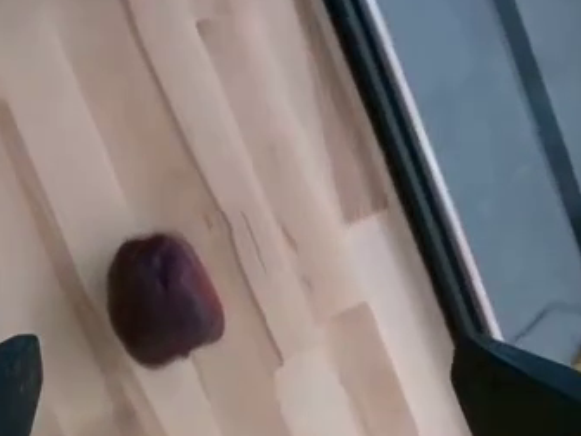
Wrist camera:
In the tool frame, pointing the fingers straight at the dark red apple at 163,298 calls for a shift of 4 centimetres left and 6 centimetres down.
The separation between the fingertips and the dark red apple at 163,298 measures 19 centimetres.
